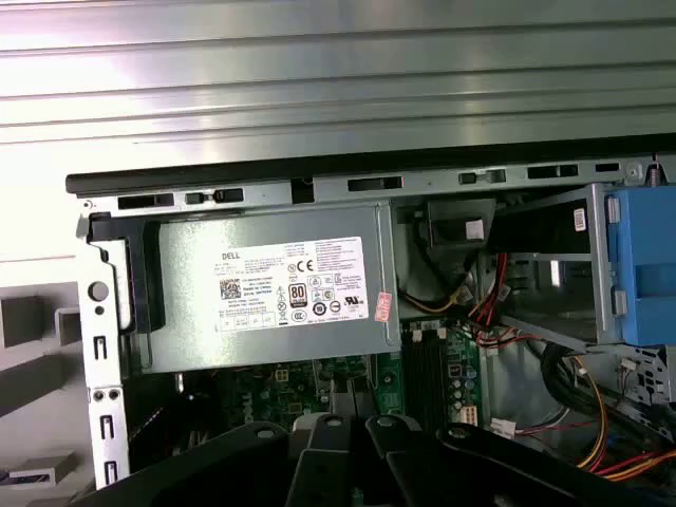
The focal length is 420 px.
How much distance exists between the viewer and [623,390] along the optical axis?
1.256 feet

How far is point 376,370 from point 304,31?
11.88 inches

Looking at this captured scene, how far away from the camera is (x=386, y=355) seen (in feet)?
1.183

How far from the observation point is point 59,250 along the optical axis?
0.365 m

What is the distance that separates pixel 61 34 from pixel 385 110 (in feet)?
0.950

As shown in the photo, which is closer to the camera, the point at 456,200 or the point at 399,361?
the point at 456,200

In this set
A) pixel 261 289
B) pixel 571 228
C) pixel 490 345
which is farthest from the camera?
pixel 490 345

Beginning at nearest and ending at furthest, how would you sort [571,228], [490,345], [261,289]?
[261,289], [571,228], [490,345]

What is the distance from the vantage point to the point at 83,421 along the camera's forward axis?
36.1 centimetres

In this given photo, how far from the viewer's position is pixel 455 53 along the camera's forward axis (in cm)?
37.1

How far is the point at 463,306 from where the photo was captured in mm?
364

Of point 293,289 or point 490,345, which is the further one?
point 490,345

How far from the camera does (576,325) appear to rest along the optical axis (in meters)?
0.269

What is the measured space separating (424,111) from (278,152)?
135mm

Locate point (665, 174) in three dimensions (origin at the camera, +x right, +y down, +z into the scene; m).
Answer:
(0.173, -0.046, 0.217)

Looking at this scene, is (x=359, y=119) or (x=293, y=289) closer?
(x=293, y=289)

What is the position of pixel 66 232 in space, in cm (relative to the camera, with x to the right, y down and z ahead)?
(-23.7, -2.5, 36.4)

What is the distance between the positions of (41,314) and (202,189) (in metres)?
0.259

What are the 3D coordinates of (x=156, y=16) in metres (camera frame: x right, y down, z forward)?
(-0.157, -0.215, 0.362)

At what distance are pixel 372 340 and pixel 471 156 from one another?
0.106 meters

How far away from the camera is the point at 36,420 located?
359mm

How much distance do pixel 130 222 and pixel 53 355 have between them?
0.775 feet

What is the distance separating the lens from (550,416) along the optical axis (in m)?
0.371
